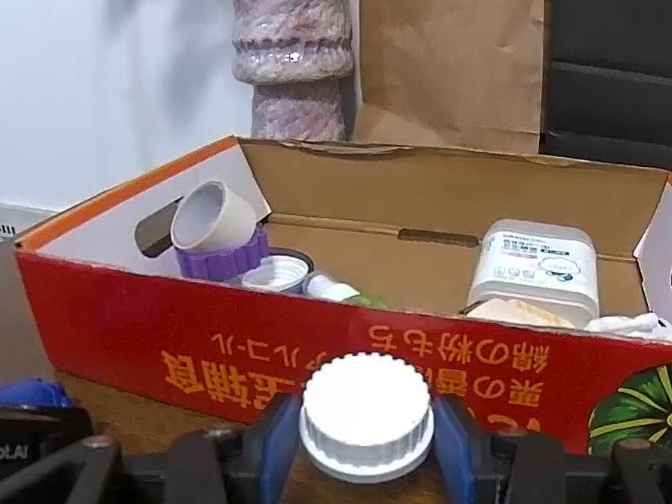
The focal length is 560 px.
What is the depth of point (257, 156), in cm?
43.7
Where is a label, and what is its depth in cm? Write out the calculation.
Location: (536, 269)
Opposite edges: (481, 256), (596, 272)
Apparent size = √((596 - 481)² + (272 - 256)²) = 116 px
Actual size ≈ 6.1 cm
Depth = focal length × actual size / apparent size = 560 × 6.1 / 116 = 29.4 cm
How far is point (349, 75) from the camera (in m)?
0.655
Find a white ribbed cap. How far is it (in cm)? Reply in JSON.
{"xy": [365, 419], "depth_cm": 14.4}
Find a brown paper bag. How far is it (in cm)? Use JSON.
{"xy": [453, 31], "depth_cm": 53.6}
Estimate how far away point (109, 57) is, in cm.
80.3
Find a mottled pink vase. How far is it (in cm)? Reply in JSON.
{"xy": [289, 31], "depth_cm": 54.2}
